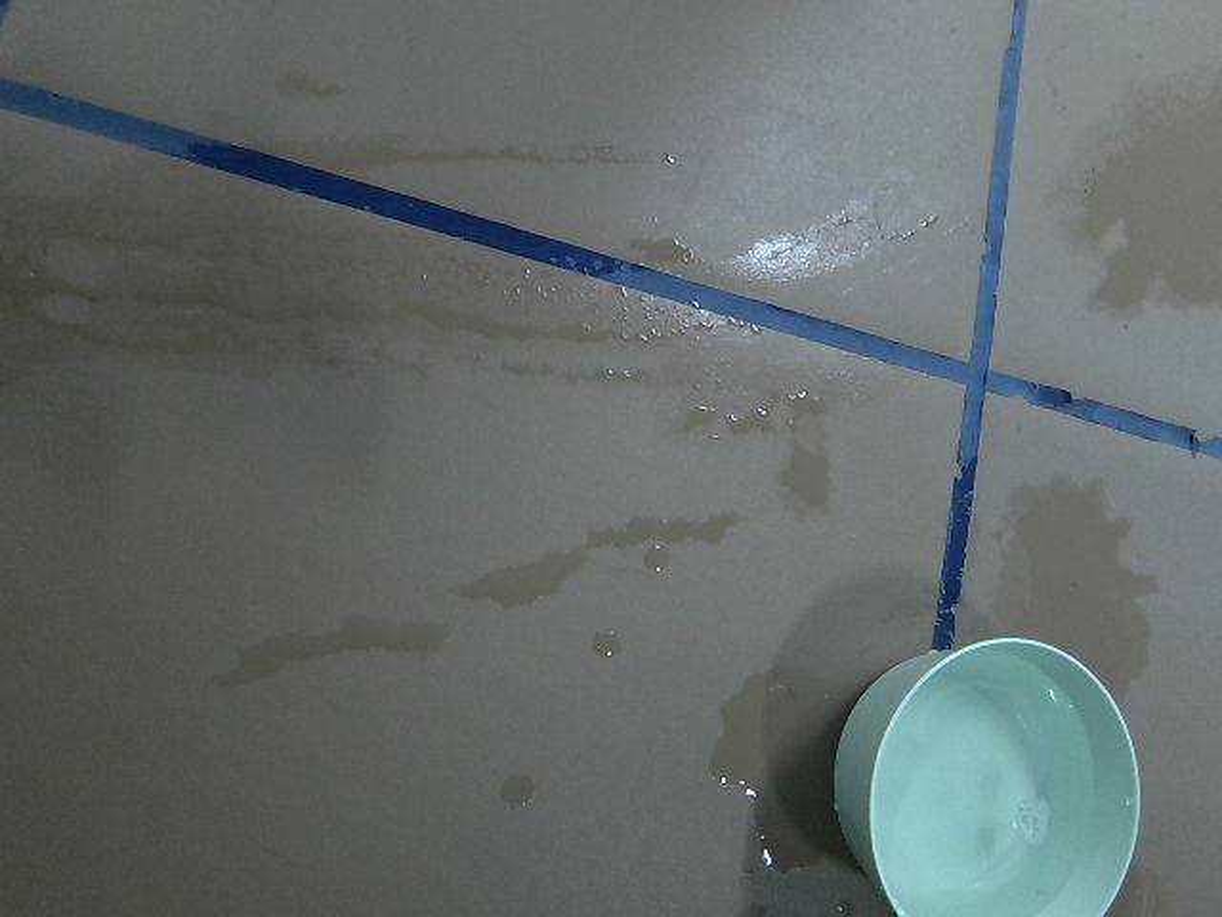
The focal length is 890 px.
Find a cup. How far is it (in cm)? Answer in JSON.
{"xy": [990, 791], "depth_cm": 36.3}
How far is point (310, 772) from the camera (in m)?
0.299
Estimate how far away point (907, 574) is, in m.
0.372
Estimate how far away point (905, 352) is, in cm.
38.2
